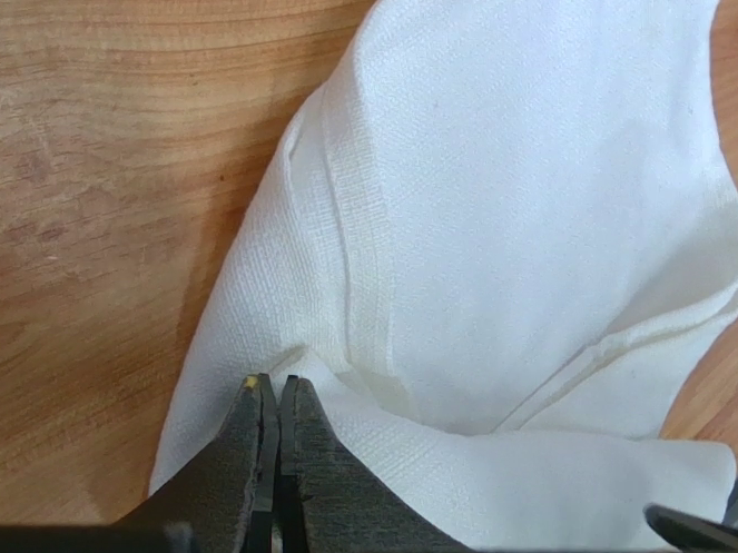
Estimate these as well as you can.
TCP to the cloth at (488, 266) along tool axis (centimeters) ... 6
the cloth at (488, 266) offset left or right (centimeters; use signs: + is right) ... 6
